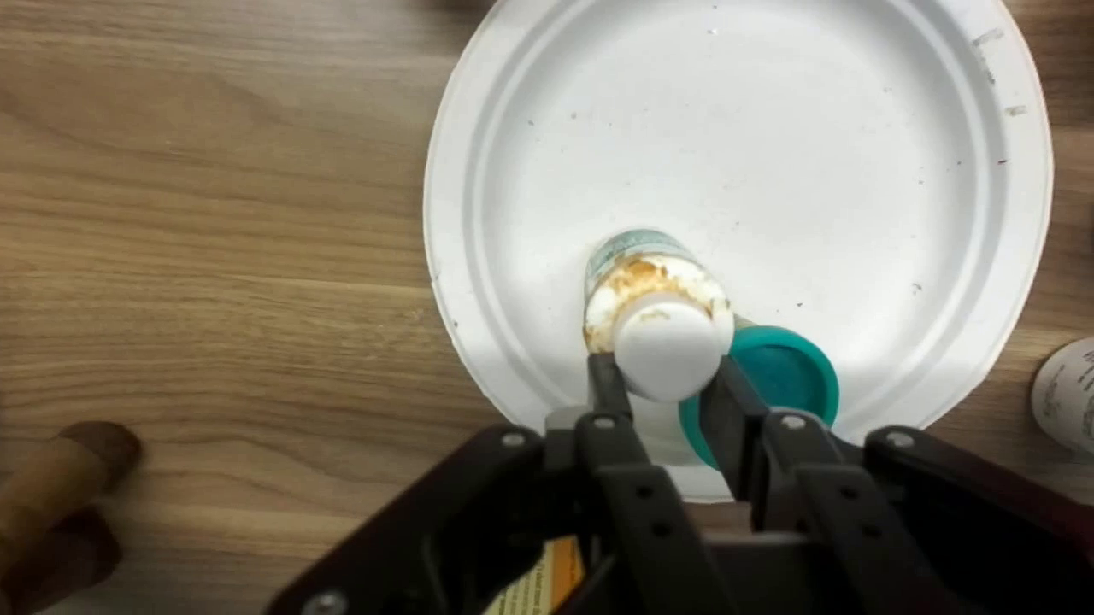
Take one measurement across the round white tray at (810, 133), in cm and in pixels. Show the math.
True size ≈ 22.1 cm
Edges: (425, 220), (1047, 220)
Apparent size = 1047 − 425 = 622 px
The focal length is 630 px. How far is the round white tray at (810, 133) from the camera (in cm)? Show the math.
Depth = focal length × true size / apparent size = 630 × 22.1 / 622 = 22.4 cm
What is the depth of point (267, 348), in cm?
26.2
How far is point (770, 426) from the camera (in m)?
0.126
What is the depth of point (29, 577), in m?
0.233
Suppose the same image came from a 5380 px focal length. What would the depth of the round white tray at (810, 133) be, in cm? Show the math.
Depth = focal length × true size / apparent size = 5380 × 22.1 / 622 = 191.2 cm
